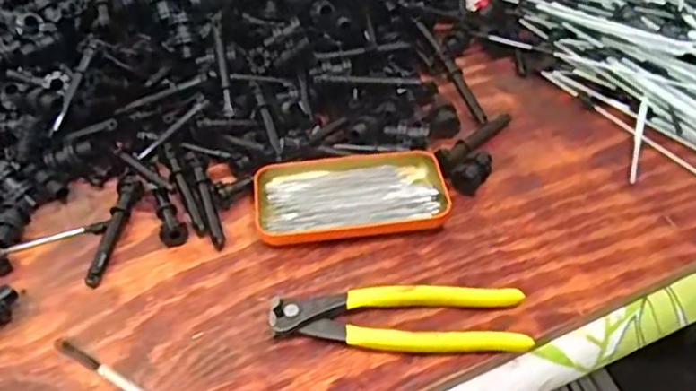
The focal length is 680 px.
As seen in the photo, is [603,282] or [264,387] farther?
[603,282]

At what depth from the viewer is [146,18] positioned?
62.6 cm

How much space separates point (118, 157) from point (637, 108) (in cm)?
44.1

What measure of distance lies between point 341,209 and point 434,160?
8.4 cm

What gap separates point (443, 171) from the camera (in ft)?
1.76

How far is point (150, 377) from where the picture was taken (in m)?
0.43

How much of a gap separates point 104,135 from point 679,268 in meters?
0.46

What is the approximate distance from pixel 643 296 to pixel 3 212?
0.47 metres

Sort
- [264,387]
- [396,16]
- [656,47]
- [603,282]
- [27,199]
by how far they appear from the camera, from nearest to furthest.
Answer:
[264,387] → [603,282] → [27,199] → [656,47] → [396,16]

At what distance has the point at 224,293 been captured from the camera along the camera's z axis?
18.75 inches

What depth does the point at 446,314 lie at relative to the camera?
1.521 feet

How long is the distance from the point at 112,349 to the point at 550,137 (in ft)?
1.27

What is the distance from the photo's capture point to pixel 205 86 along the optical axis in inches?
22.72

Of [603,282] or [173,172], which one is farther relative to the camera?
[173,172]

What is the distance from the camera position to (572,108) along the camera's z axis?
2.010ft

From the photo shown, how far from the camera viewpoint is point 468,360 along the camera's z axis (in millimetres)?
430

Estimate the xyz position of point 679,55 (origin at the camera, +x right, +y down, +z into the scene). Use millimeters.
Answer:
(279, -118, 573)

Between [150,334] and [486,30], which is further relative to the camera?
[486,30]

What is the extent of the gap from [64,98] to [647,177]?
1.582ft

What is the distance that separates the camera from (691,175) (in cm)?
55.0

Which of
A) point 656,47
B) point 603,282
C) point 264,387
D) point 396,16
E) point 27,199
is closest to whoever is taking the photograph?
point 264,387

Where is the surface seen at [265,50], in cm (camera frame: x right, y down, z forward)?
(-7.4, -13.0, 61.2)

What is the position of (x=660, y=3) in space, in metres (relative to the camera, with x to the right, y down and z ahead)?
(0.288, -0.177, 0.626)
